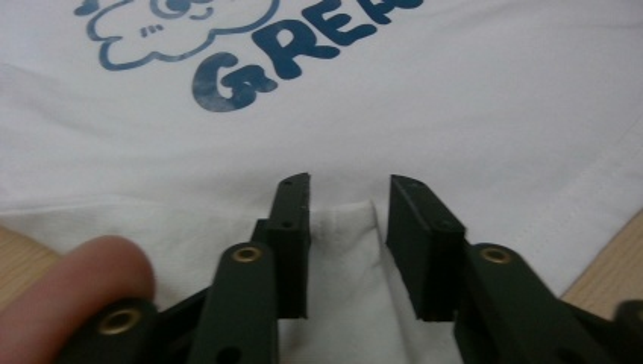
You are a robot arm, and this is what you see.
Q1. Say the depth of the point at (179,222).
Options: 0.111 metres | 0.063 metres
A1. 0.111 metres

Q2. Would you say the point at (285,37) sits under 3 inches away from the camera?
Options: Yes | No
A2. No

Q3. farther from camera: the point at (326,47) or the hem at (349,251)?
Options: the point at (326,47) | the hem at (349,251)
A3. the point at (326,47)

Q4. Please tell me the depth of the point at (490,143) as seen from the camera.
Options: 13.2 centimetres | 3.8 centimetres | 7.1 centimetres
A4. 13.2 centimetres

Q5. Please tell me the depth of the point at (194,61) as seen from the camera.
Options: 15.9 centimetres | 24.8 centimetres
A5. 15.9 centimetres

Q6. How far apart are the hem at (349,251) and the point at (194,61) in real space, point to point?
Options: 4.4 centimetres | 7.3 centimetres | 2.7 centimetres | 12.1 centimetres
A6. 12.1 centimetres

